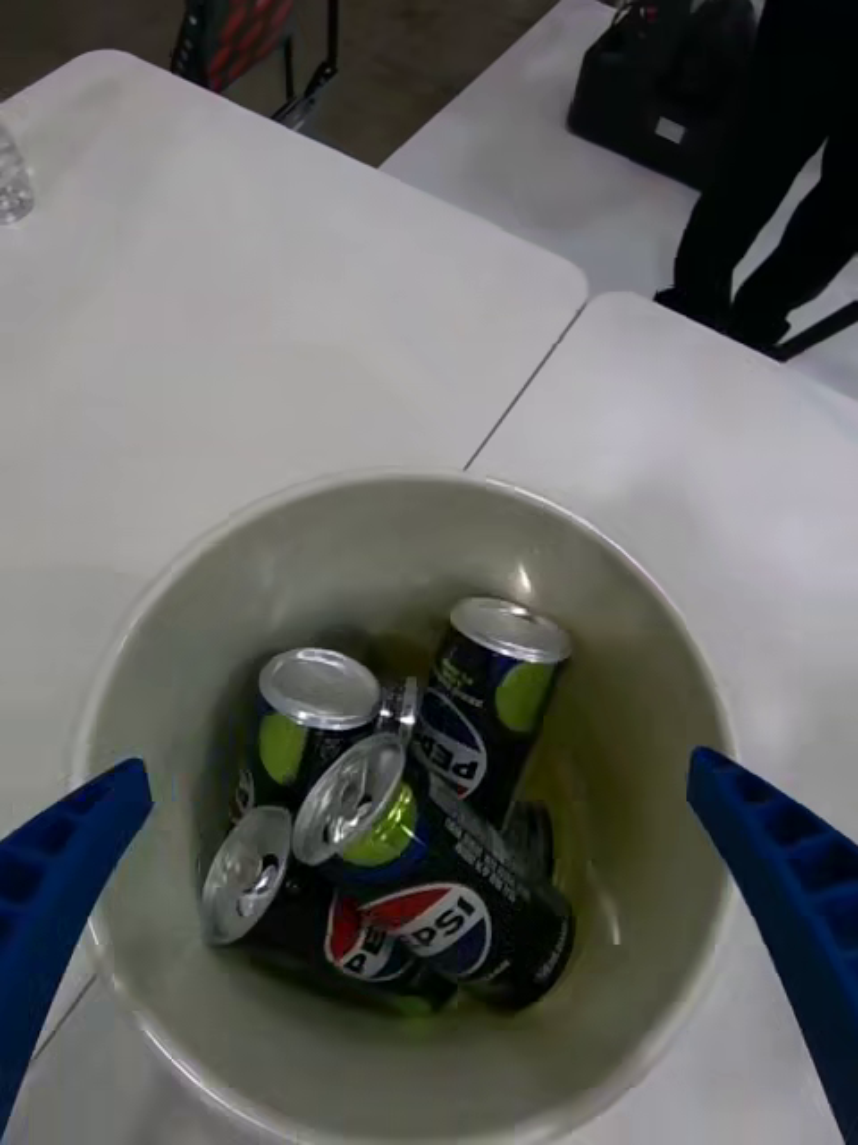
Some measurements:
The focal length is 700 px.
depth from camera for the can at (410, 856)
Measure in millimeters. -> The camera is 233mm from the can at (410, 856).
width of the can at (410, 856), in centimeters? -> About 5.0cm across.
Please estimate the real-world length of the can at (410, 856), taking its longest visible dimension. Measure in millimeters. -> It comes to about 110mm.
